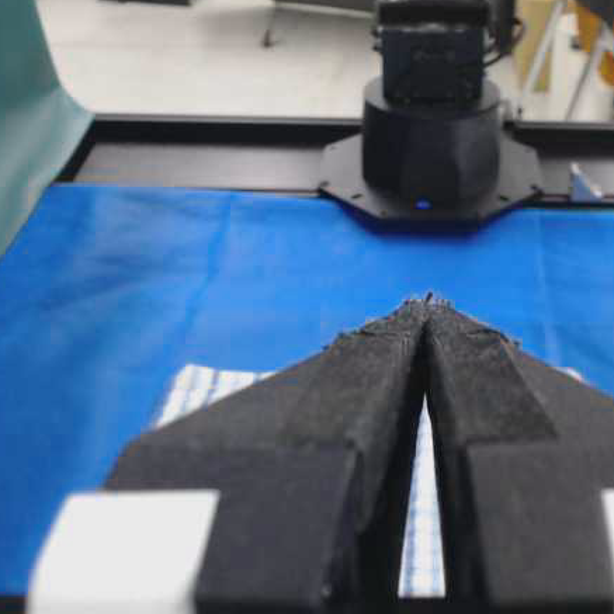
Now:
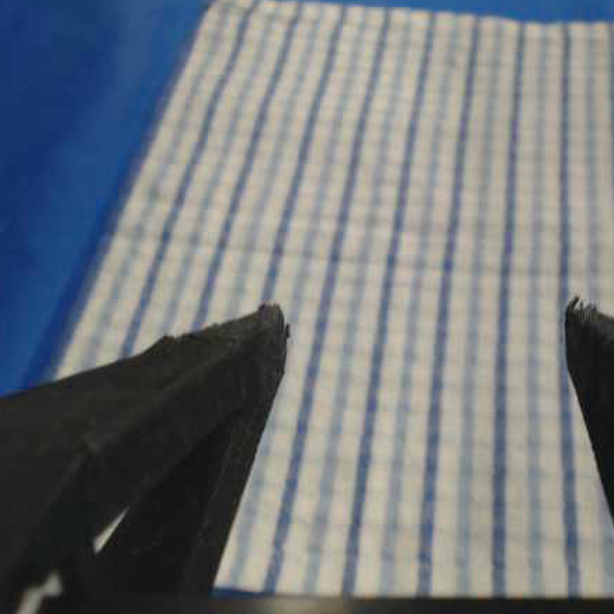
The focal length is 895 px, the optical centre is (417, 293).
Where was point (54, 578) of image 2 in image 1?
on the gripper
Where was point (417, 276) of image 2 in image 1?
out of view
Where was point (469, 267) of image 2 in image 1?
out of view
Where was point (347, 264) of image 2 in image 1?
out of view
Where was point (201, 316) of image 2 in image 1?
out of view
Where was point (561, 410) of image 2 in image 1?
out of view
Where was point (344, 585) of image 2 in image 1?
out of view
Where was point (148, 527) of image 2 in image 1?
on the gripper
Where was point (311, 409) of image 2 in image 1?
out of view
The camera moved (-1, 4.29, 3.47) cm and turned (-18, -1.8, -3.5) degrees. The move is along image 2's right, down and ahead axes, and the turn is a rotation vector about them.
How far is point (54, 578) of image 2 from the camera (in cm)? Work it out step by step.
Same point in image 1: it moves with the camera, so can't triangulate
Depth by eye ≈ 8.8 cm
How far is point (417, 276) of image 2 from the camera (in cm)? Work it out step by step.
Same point in image 1: out of view, so can't triangulate
Depth by eye ≈ 41.5 cm
